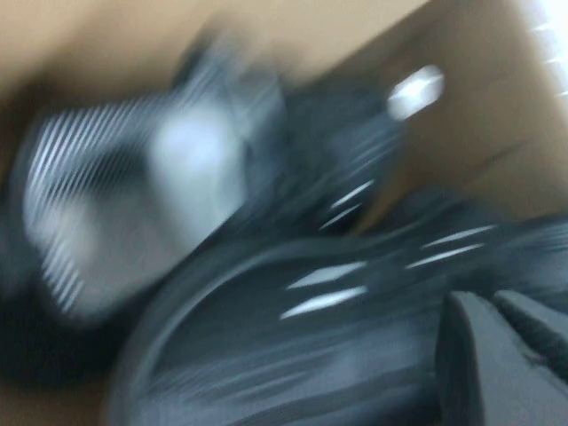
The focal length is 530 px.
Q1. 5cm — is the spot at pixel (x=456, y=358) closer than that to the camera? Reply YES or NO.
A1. NO.

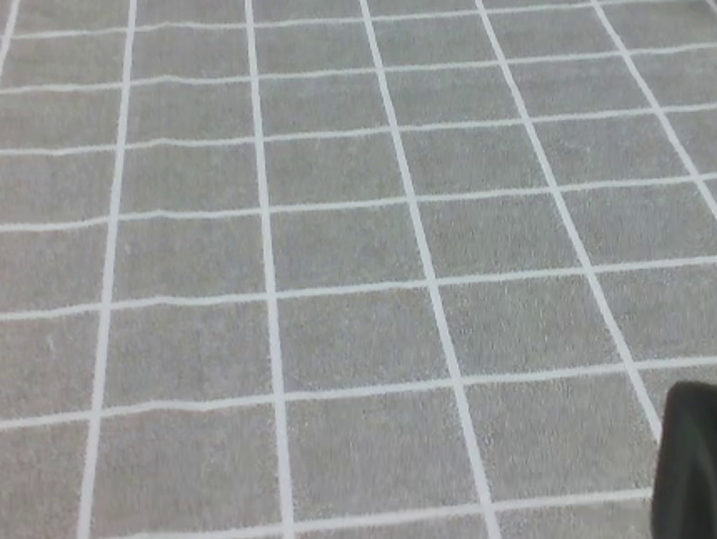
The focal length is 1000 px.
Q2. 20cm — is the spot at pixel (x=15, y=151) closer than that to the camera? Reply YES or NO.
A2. NO.

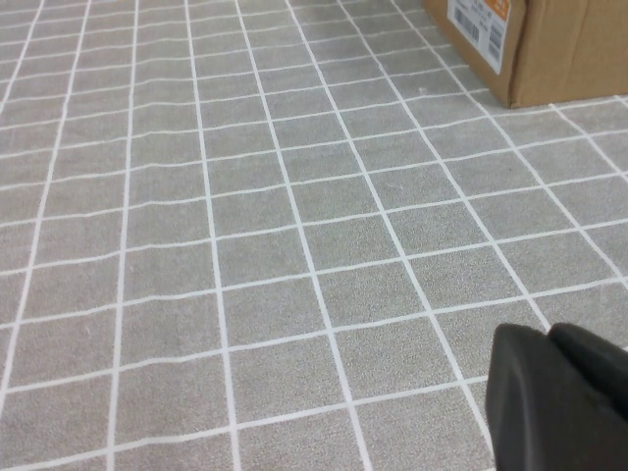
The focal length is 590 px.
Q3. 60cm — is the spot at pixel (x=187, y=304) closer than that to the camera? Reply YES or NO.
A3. YES.

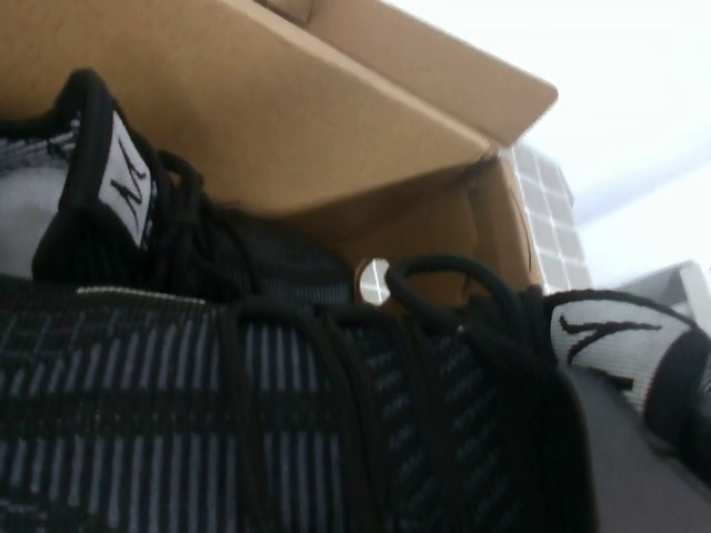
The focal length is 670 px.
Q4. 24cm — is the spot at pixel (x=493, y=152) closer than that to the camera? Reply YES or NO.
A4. NO.

